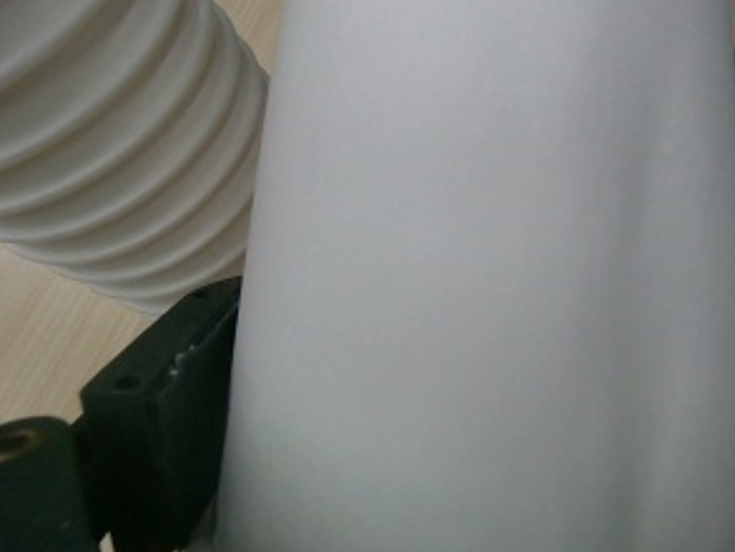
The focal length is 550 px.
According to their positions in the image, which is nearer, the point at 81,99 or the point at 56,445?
the point at 56,445

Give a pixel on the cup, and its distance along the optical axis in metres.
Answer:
(490, 279), 0.058 metres

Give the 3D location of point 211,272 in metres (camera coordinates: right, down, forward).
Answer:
(-0.045, -0.001, 0.165)

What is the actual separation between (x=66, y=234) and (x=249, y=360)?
3.47 inches

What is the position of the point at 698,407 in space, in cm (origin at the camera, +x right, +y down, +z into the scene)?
(3.6, 1.5, 5.7)

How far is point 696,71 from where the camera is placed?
59 mm

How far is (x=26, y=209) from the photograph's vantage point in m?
0.127

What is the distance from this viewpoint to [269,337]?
0.069m

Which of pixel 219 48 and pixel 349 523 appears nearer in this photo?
pixel 349 523

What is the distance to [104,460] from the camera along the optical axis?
7.0 cm

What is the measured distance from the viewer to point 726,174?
0.061m

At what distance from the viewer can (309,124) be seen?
0.215 ft

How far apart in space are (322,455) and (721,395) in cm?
4.5

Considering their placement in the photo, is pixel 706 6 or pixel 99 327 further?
pixel 99 327

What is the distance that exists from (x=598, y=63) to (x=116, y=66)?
100mm

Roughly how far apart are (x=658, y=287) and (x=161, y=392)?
5.9 centimetres

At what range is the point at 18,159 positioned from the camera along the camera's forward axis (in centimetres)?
11.5

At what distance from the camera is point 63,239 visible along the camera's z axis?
143 mm
